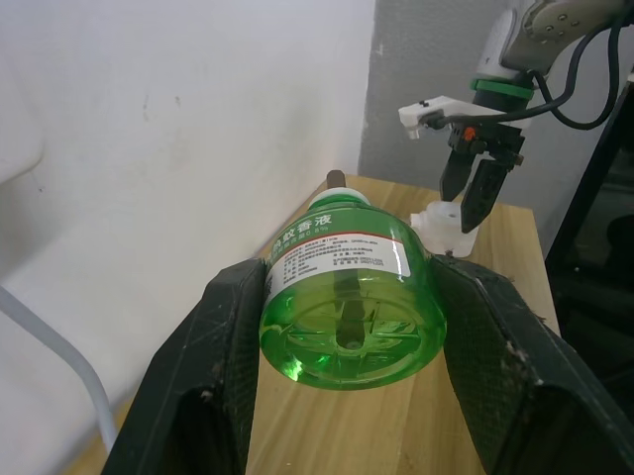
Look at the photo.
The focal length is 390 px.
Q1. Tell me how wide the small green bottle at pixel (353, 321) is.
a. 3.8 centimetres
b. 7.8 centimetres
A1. a

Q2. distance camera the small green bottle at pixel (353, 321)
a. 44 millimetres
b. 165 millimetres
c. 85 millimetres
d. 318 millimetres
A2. c

